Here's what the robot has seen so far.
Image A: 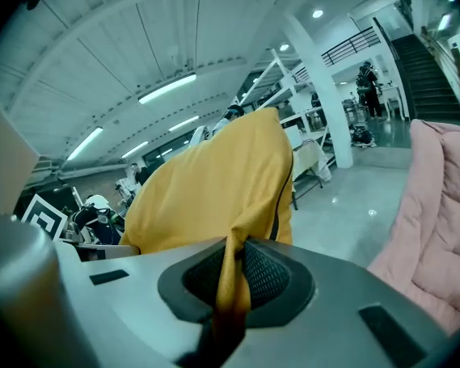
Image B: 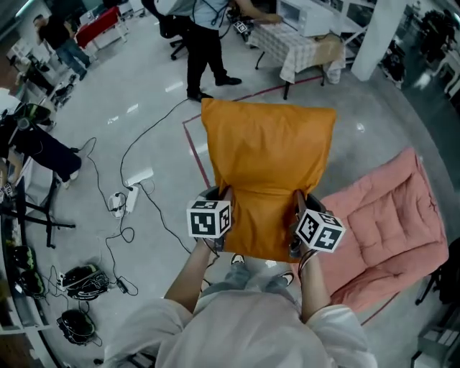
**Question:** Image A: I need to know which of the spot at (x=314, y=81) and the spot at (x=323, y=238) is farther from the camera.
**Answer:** the spot at (x=314, y=81)

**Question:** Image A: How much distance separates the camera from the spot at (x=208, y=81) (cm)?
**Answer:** 273.2 cm

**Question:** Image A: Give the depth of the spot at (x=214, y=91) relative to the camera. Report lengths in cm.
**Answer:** 347.7 cm

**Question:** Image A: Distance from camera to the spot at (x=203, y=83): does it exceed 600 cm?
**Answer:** no

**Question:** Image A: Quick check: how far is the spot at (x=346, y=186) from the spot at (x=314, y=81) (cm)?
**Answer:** 154.9 cm

